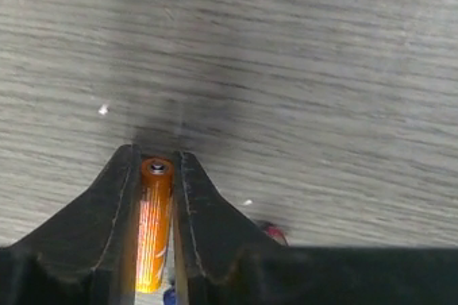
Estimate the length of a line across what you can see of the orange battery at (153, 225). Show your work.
Real size: about 3.9 cm
Edge pixels: (151, 292), (157, 157)
Size in the image = sqrt((157 - 151)^2 + (292 - 157)^2) = 135 px
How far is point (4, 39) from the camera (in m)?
0.144
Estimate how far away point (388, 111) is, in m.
0.135
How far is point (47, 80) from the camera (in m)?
0.147
